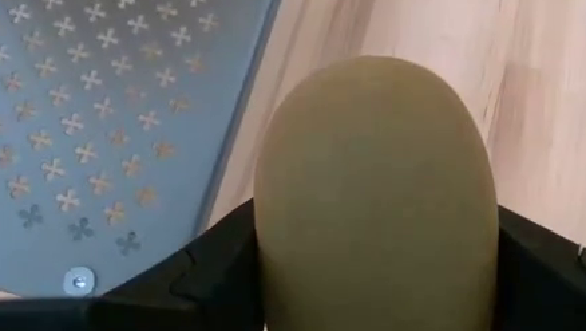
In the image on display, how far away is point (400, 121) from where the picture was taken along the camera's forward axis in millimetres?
76

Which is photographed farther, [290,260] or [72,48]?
[72,48]

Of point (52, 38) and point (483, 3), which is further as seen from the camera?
point (483, 3)

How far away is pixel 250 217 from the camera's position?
0.299ft

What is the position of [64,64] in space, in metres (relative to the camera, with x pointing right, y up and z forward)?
(-0.075, 0.033, 0.148)

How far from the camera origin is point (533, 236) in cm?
7.6

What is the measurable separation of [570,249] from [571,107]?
11.55 inches

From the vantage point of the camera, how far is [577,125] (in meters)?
0.305

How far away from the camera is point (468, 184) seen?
0.076 m

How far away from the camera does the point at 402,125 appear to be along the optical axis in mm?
76

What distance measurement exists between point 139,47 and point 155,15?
0.043 ft

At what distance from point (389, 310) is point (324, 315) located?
1.1 centimetres

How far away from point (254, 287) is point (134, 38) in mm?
104

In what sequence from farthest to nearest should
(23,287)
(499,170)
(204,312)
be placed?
(499,170) > (23,287) > (204,312)

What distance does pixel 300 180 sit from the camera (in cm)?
7.7

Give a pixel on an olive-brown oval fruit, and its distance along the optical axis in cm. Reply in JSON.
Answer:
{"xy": [375, 212], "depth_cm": 7.4}

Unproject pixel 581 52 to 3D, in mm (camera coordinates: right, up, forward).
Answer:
(226, 88, 314)

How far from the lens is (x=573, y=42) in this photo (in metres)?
0.315
